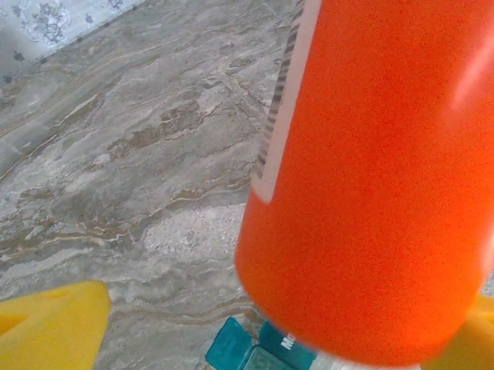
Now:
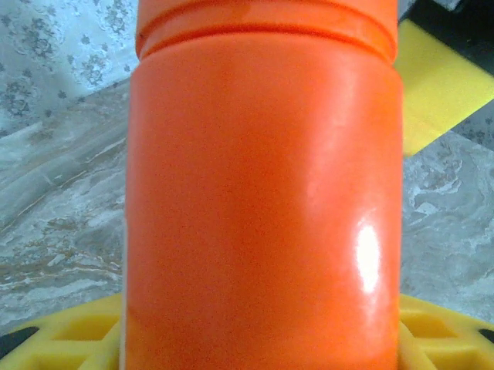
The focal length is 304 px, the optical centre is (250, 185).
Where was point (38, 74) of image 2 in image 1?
out of view
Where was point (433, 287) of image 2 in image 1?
hidden
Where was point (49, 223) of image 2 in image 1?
[21, 195]
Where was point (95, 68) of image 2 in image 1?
[50, 20]
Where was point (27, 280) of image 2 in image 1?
[4, 257]
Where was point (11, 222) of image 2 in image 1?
out of view
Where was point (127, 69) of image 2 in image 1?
[90, 20]
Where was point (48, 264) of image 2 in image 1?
[25, 238]
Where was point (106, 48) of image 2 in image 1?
out of view
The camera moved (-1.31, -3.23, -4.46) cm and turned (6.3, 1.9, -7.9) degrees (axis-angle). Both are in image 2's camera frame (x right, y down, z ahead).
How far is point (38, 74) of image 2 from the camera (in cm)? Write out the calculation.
Same point in image 1: out of view, so can't triangulate
Estimated depth: about 40.2 cm
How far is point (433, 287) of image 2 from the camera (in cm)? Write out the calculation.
Same point in image 1: hidden, so can't triangulate
Estimated depth: about 34.5 cm
